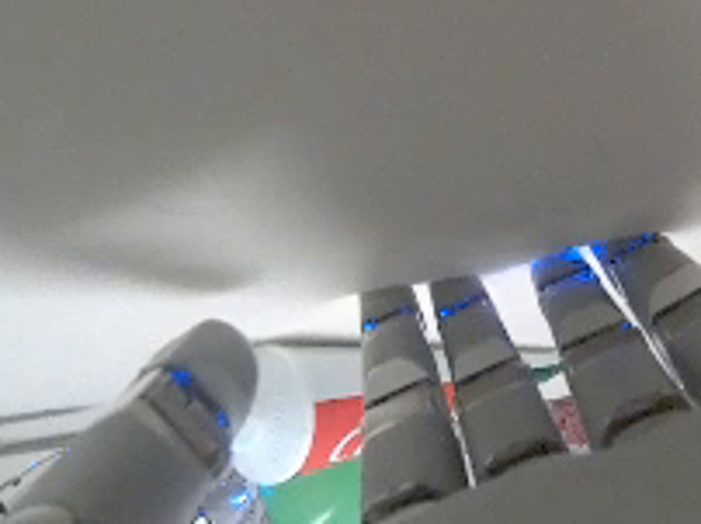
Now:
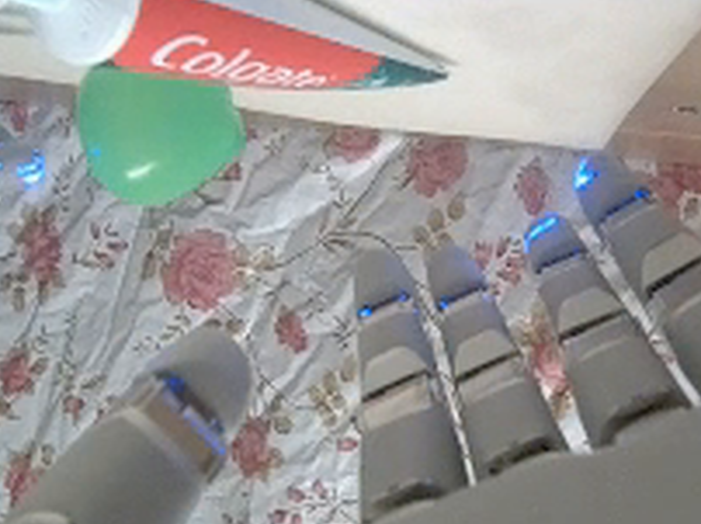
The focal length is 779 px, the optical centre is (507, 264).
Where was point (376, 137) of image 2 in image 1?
hidden
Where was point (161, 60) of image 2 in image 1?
[336, 456]
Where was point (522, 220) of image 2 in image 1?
hidden
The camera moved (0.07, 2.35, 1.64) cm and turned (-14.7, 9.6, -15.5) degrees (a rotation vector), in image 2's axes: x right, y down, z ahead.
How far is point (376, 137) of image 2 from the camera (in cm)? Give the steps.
Same point in image 1: hidden, so can't triangulate
Depth by eye ≈ 77.0 cm
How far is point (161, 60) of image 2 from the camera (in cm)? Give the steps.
Same point in image 1: (336, 456)
Lens distortion: small, but non-square pixels can throw off triangulation
Depth by eye ≈ 21.0 cm
